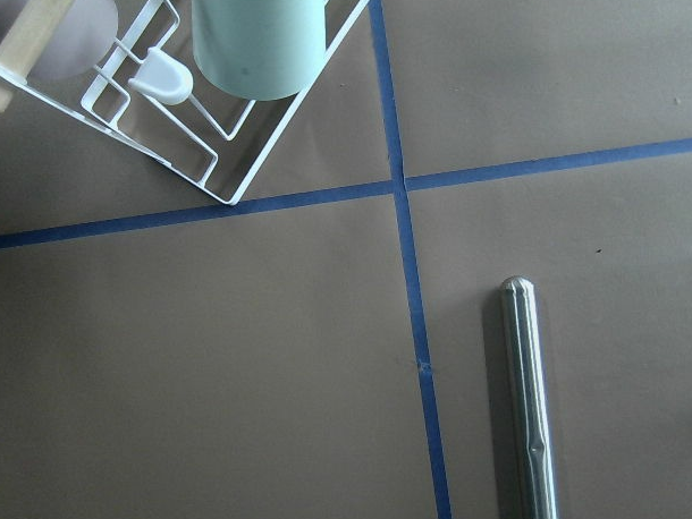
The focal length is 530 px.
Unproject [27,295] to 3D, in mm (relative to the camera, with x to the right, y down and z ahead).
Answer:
(-236, 27, 392)

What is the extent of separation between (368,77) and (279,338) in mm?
201

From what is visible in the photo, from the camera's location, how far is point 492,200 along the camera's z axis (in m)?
0.38

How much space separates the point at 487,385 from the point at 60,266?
32.5 centimetres

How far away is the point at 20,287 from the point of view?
392 mm

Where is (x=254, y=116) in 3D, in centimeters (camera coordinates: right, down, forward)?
(-6.7, -10.5, 38.7)

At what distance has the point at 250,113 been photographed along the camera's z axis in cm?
38.7

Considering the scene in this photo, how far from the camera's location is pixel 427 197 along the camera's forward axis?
1.260 ft

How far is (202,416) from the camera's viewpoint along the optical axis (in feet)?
1.27

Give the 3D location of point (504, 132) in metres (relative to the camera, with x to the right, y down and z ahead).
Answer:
(0.115, -0.092, 0.383)

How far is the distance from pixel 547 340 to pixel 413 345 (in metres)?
0.10

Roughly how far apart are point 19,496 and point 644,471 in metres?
0.46

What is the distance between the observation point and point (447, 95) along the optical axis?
384mm

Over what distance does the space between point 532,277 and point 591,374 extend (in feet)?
0.27

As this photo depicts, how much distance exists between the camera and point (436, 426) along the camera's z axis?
0.38 metres

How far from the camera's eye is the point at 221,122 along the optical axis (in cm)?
38.7

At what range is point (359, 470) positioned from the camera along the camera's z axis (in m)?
0.38

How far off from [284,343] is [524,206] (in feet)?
0.66
